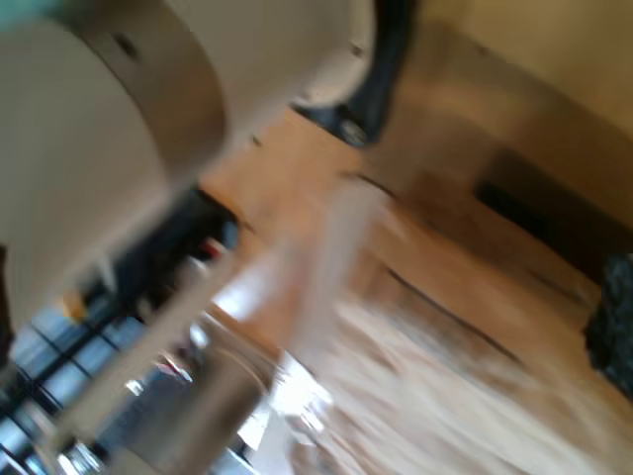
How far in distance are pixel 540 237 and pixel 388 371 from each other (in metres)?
0.12

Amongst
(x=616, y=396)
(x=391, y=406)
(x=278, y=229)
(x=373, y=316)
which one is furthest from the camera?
(x=278, y=229)

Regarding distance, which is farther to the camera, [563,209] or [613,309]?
[563,209]

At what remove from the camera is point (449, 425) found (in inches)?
14.73

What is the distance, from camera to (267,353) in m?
0.66

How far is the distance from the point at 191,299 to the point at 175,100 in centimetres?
31.4

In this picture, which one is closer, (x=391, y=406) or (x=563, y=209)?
(x=563, y=209)

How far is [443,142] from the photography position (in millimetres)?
356

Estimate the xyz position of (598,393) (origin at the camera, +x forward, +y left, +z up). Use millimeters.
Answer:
(262, -123, -65)

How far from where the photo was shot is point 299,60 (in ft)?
0.97

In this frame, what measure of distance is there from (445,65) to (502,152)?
0.06 meters

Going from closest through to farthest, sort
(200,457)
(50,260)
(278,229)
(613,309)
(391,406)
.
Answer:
(613,309) < (50,260) < (391,406) < (278,229) < (200,457)

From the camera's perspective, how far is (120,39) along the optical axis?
0.23m

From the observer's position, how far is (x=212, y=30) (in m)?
0.25

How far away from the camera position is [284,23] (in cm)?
28.1

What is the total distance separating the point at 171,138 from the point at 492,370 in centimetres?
18.1

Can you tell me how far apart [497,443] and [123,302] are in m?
0.31

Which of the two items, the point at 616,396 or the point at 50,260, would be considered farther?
the point at 616,396

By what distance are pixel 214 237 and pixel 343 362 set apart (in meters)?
0.20

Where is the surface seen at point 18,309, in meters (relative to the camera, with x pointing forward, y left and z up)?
(0.202, 0.099, -0.023)

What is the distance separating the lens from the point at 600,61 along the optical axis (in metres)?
0.28

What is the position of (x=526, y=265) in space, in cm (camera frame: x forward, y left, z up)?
(26.7, -9.4, -1.1)

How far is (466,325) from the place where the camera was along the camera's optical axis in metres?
0.28
